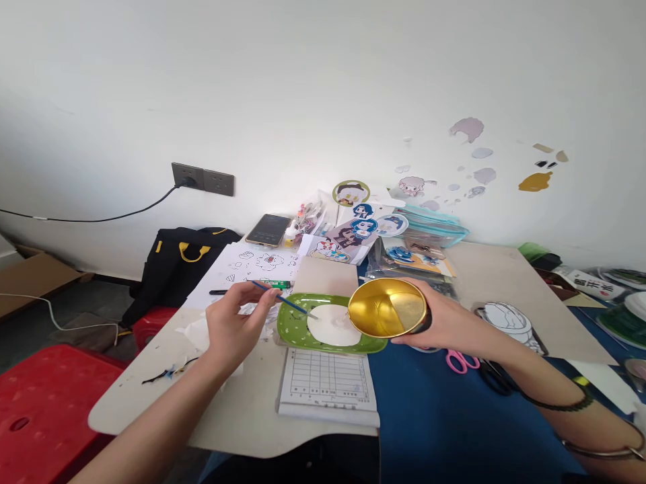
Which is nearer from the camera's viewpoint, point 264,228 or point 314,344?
point 314,344

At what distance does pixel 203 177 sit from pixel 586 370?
39.70 inches

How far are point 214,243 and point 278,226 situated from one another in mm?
299

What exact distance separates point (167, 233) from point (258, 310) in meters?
0.66

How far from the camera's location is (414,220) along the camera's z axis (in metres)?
0.52

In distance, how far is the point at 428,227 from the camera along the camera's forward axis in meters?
0.55

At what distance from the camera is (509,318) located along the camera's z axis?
452 millimetres

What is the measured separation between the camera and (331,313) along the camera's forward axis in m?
0.36

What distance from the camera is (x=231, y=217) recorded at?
749mm

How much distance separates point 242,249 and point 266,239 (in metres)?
0.07

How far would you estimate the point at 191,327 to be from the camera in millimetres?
319

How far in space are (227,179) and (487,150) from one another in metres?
0.67

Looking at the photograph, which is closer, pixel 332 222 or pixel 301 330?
pixel 301 330

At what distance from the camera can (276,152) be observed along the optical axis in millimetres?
699

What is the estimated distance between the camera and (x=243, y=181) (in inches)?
27.38

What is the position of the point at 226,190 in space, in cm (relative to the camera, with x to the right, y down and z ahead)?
(-29.4, -20.6, 62.6)

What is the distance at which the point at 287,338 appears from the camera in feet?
1.00

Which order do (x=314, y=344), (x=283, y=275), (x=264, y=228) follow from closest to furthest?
(x=314, y=344) → (x=283, y=275) → (x=264, y=228)

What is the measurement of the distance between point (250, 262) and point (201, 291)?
0.410 feet

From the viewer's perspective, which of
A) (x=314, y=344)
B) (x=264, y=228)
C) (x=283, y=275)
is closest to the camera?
(x=314, y=344)

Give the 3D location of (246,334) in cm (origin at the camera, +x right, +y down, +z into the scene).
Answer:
(-8.5, 13.6, 23.3)

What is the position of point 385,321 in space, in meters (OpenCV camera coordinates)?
(0.099, 0.171, 0.353)
